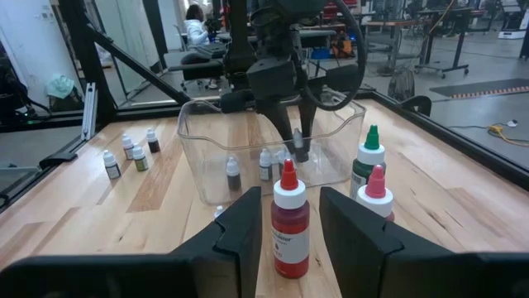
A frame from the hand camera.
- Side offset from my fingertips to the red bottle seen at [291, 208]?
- My estimate is 1.1 centimetres to the right.
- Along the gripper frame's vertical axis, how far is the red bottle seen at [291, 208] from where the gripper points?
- The gripper should go 6.6 centimetres down.
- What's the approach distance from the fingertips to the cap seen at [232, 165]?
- Approximately 19.7 centimetres.
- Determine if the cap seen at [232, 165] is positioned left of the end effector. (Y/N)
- Y
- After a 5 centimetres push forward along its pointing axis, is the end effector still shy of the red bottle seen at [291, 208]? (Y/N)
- Y
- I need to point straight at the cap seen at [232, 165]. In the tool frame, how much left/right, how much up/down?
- Move 5.0 centimetres to the left and 7.4 centimetres down.
